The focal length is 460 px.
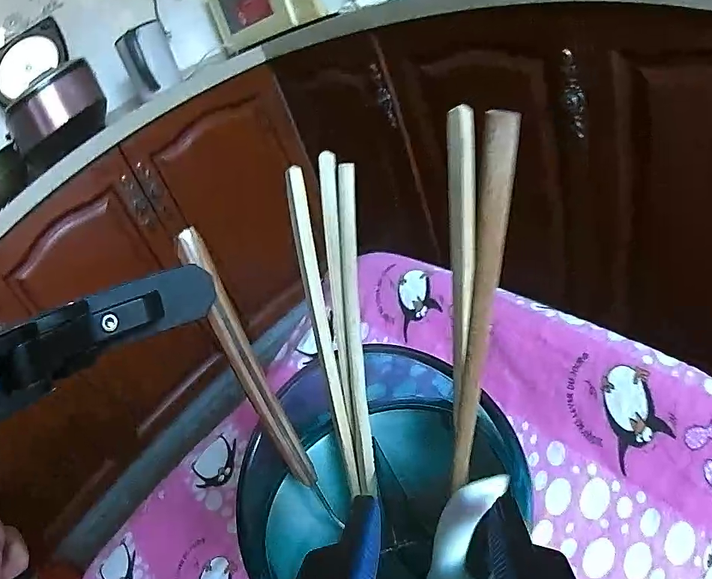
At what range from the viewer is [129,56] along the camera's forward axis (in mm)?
1027

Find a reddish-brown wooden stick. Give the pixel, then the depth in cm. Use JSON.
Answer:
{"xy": [494, 253], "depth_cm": 12.6}

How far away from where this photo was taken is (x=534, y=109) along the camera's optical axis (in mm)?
672

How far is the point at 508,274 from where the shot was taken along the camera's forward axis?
37.50 inches

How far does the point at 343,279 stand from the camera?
0.189m

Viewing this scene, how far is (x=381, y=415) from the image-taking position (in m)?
0.207

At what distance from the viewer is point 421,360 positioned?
192 millimetres

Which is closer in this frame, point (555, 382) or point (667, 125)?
point (555, 382)

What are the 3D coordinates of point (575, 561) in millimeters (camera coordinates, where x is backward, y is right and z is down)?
(-205, 123, 150)

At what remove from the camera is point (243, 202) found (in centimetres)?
116.7

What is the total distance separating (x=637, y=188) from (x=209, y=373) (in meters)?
1.113

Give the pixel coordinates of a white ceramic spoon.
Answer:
[460, 538]

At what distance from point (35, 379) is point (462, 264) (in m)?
0.134

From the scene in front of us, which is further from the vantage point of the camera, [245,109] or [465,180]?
[245,109]

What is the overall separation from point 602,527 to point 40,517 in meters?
1.367

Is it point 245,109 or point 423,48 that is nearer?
point 423,48

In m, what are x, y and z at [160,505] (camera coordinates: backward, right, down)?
(-0.351, -0.181, 0.177)

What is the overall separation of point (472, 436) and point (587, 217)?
0.677m

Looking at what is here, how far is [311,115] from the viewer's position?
1.120 m
